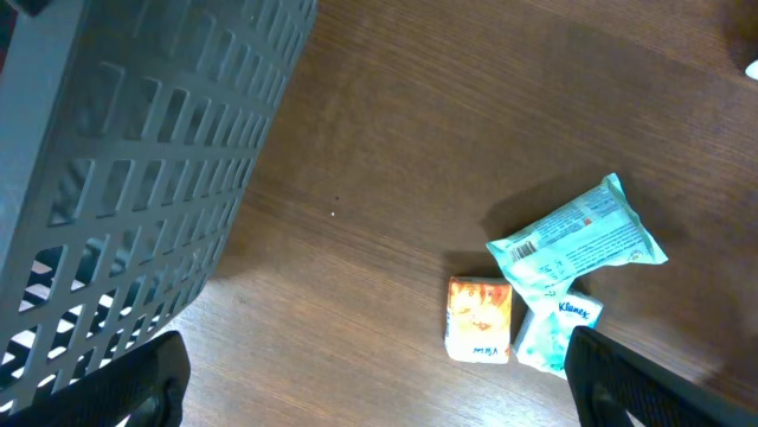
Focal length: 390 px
Expressed in the hand's own frame, the displacement to the grey basket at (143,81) is 10.0cm to the left, 5.2cm up and 9.8cm forward.
The remaining forward travel before the fingers are even with the teal packet at (590,236) is 20.9cm.
The Euclidean distance from the gripper fingertips to the orange box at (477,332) is 27.6cm.
The lateral shift required before the jaws line up with the teal packet at (590,236) is 17.5cm to the right.
